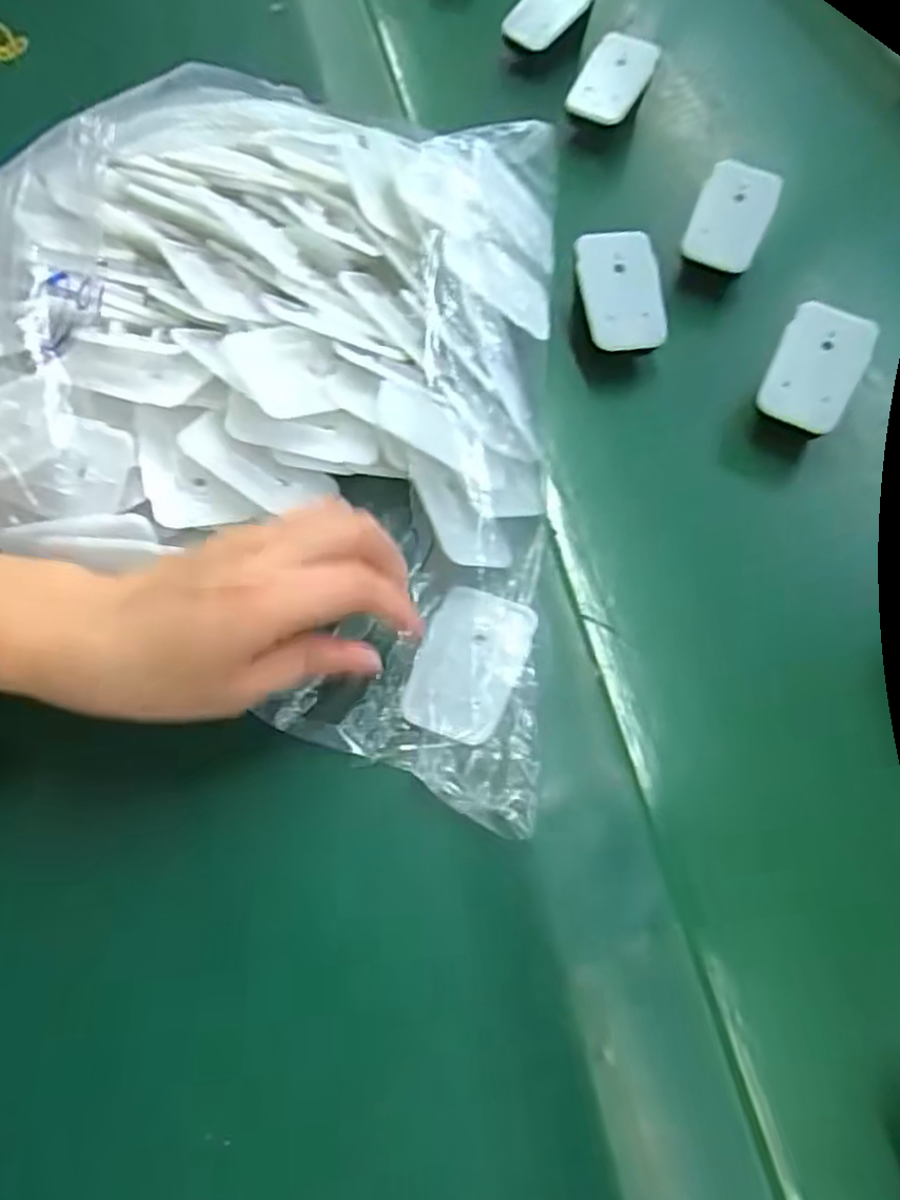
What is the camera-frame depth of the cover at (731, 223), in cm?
43.1
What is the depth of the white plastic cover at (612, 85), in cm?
48.8
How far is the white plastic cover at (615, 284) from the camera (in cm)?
40.1
